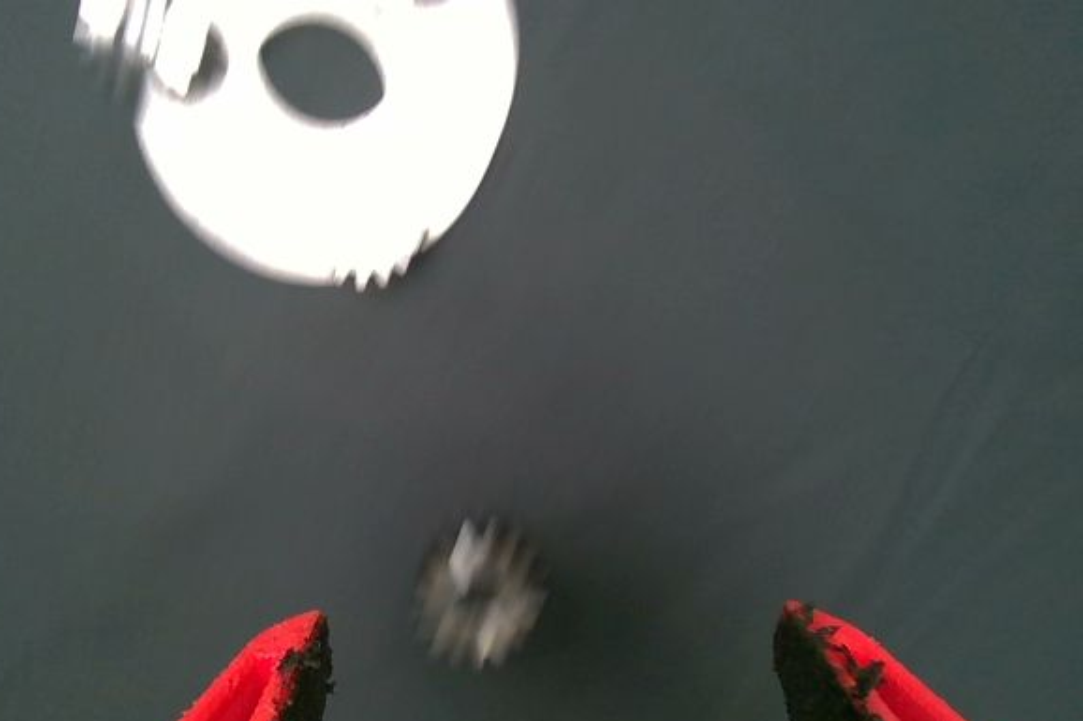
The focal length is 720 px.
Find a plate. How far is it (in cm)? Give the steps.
Location: (317, 188)
Edges: (141, 144), (497, 144)
Apparent span = 497 − 141 = 356 px
Physical span ≈ 13.1 cm
Depth = focal length × physical span / apparent span = 720 × 13.1 / 356 = 26.5 cm
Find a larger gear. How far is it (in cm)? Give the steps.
Location: (482, 592)
Edges: (447, 660), (512, 529)
Apparent span = √((512 − 447)² + (660 − 529)²) = 146 px
Physical span ≈ 6.0 cm
Depth = focal length × physical span / apparent span = 720 × 6.0 / 146 = 29.6 cm
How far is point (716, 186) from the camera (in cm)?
28.7
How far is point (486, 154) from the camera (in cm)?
27.3
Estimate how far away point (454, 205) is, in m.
0.274
